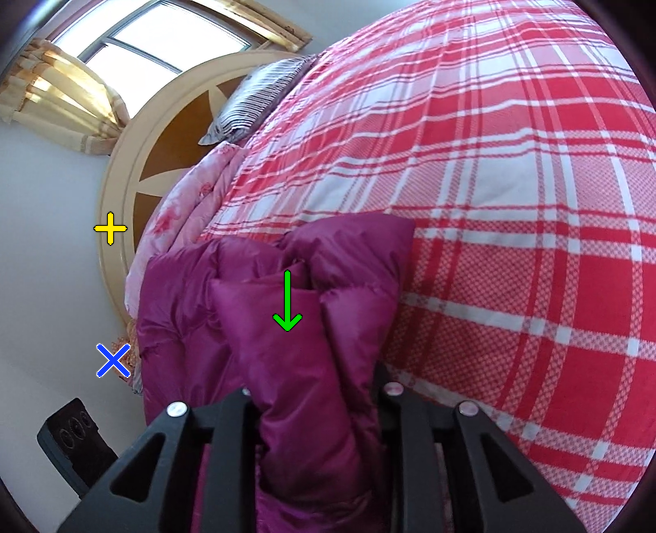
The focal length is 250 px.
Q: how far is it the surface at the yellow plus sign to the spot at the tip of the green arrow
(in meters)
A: Around 1.140 metres.
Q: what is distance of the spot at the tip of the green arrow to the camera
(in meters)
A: 0.087 metres or so.
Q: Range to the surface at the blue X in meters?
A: Its depth is about 0.731 metres.
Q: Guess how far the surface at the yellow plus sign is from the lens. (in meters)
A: 0.773 metres, roughly.
